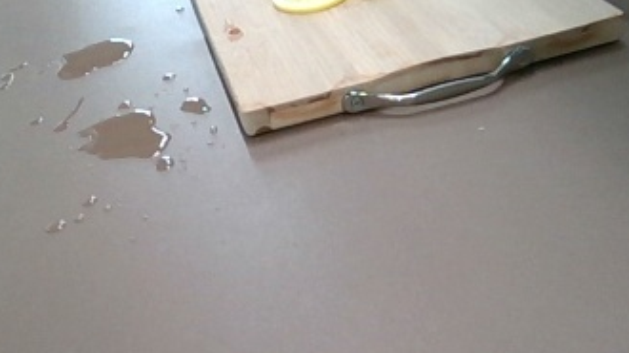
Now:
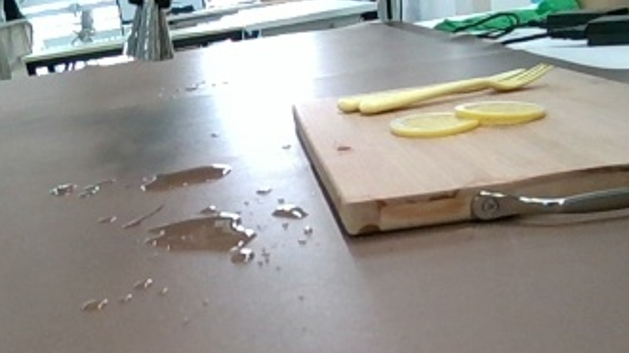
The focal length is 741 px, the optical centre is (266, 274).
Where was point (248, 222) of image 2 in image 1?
[162, 120]
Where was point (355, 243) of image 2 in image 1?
[253, 144]
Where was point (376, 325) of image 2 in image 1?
[276, 233]
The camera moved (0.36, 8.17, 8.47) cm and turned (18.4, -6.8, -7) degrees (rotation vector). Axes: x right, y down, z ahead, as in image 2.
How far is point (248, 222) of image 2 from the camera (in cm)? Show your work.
Same point in image 1: (162, 120)
Lens distortion: small
With the camera's turn undone = (162, 120) rotated by (-18.4, 6.8, 7) degrees = (257, 355)
Disparity in y = 355 - 222 = 133 px
Pixels from centre = 355 - 274 = 81 px
Depth = (focal length * move down - pixels from centre * move ahead) / disparity = (741 * 8.17 - 81 * 8.47) / 133 = (6053.97 - 686.07) / 133 = 5367.9 / 133 = 40.4 cm
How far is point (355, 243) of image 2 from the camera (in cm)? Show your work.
Same point in image 1: (253, 144)
Lens distortion: small
With the camera's turn undone = (253, 144) rotated by (-18.4, 6.8, 7) degrees = (343, 389)
Disparity in y = 389 - 243 = 146 px
Pixels from centre = 389 - 274 = 115 px
Depth = (focal length * move down - pixels from centre * move ahead) / disparity = (741 * 8.17 - 115 * 8.47) / 146 = (6053.97 - 974.05) / 146 = 5079.92 / 146 = 34.8 cm
